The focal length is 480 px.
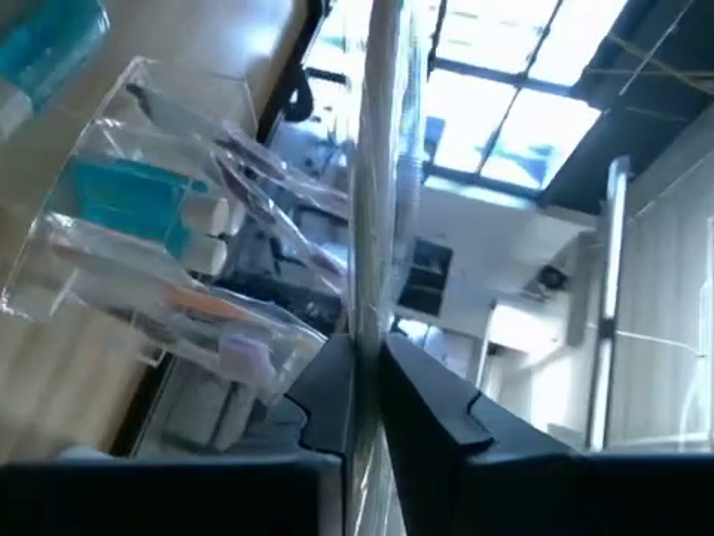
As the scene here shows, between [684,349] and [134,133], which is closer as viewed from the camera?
[134,133]

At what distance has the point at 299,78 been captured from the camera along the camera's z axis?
0.624 metres

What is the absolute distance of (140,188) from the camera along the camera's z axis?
0.920ft

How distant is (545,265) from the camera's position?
14.732ft

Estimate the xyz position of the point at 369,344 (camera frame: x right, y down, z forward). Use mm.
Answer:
(2, 15, 95)

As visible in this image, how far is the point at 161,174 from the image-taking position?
0.284 metres

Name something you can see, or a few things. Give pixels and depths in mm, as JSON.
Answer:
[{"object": "wrapped toothbrush", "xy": [365, 320], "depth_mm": 95}]

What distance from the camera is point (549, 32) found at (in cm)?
382.5

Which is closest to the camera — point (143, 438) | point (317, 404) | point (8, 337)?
point (317, 404)

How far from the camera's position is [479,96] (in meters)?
4.252

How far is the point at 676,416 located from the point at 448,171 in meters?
2.607

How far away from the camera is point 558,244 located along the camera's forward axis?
4.470 m

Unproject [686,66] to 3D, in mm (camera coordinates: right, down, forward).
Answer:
(2393, -1469, 3639)

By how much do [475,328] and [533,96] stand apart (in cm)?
207.2

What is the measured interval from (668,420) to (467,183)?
2.437 m

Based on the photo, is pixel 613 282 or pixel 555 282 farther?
pixel 555 282

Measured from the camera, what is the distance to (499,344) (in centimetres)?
442.4

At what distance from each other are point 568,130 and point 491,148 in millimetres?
636
